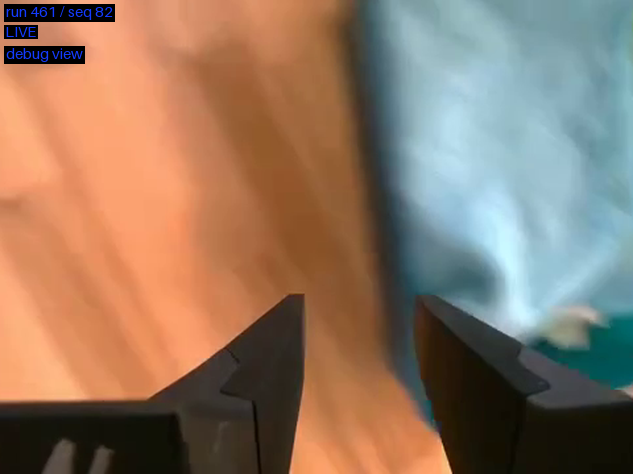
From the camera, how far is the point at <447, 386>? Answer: About 0.083 m
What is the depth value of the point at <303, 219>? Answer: About 0.255 m
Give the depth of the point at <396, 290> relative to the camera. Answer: About 0.263 m
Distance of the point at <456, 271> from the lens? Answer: About 0.259 m
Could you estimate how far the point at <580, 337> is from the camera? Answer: About 0.277 m
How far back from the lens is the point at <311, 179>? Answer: About 0.257 m
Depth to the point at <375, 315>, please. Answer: About 0.265 m
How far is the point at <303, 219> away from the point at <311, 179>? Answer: About 0.024 m
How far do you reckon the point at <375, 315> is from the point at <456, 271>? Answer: About 0.056 m
